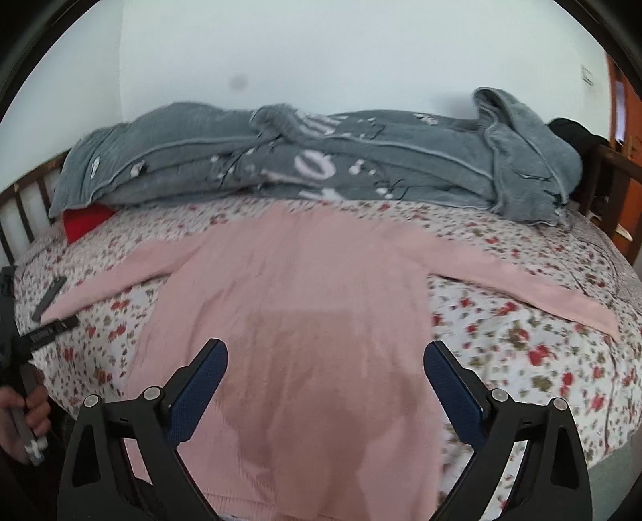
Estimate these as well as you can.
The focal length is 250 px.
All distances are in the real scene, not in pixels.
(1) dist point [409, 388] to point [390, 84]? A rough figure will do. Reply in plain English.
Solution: Between point [409, 388] and point [390, 84], the distance is 89 centimeters.
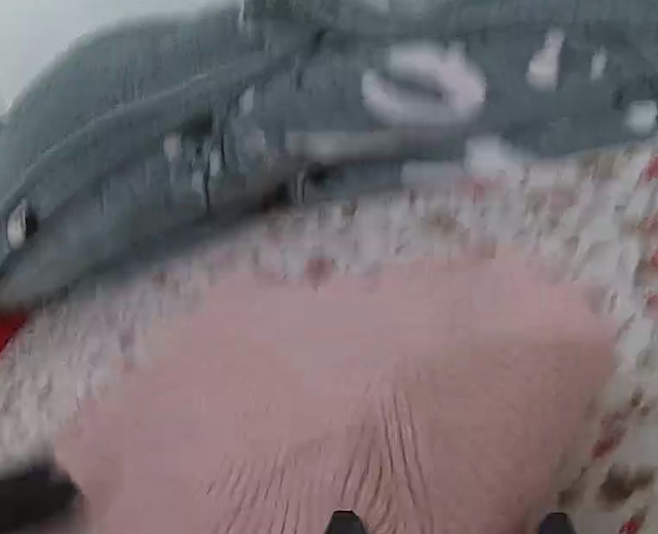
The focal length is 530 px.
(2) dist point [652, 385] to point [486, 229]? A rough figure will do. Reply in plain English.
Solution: Between point [652, 385] and point [486, 229], the distance is 18 centimeters.
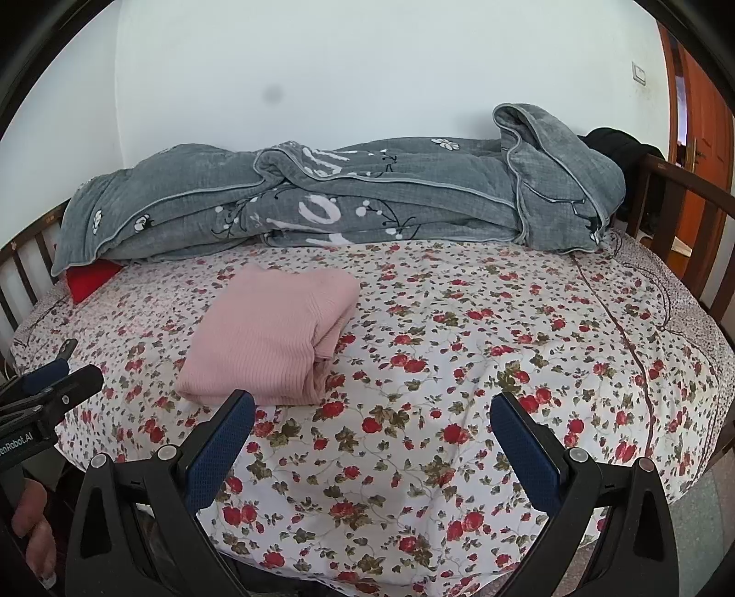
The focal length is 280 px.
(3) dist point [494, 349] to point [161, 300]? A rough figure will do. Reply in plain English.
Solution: Between point [494, 349] and point [161, 300], the distance is 63 centimeters.
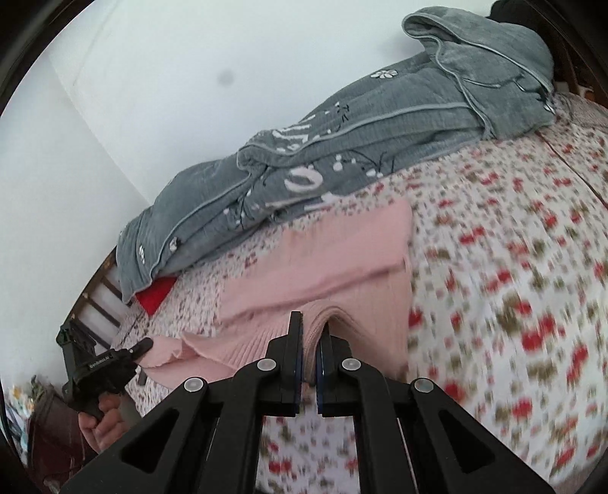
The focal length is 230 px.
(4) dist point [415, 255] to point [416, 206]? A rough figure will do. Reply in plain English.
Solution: Between point [415, 255] and point [416, 206], the distance is 12 centimeters.
